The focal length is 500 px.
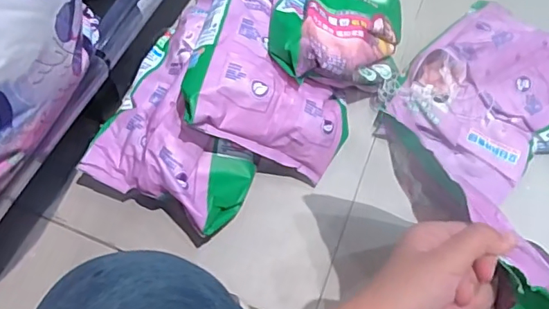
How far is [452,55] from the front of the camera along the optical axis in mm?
639

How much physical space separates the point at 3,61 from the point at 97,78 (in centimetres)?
19.0

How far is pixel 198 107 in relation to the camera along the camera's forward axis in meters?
0.544

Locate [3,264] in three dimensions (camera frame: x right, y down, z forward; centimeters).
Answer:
(-29.6, 11.8, 57.0)

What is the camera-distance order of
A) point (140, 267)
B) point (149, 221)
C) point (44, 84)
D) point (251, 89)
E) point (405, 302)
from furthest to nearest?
point (149, 221), point (251, 89), point (44, 84), point (140, 267), point (405, 302)

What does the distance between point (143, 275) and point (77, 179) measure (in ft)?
1.118

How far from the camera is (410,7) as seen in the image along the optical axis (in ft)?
2.595

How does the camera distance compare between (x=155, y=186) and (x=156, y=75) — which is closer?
(x=155, y=186)

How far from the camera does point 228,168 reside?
60.7 cm

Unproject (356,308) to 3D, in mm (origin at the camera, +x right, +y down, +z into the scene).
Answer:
(49, 91, 310)

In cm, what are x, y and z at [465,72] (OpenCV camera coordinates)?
(25.0, -10.8, 64.3)

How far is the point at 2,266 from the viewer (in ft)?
1.860

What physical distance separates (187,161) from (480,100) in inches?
15.01

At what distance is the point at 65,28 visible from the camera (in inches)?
15.66

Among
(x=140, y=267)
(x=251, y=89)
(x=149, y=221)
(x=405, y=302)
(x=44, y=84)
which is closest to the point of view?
(x=405, y=302)

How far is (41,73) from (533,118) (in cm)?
58.3

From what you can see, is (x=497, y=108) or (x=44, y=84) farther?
(x=497, y=108)

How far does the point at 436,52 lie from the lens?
0.643 metres

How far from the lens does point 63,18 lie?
390 mm

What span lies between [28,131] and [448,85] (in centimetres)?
49.2

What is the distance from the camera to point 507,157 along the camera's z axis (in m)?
0.639

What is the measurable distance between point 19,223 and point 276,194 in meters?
0.286

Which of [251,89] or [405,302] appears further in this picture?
[251,89]
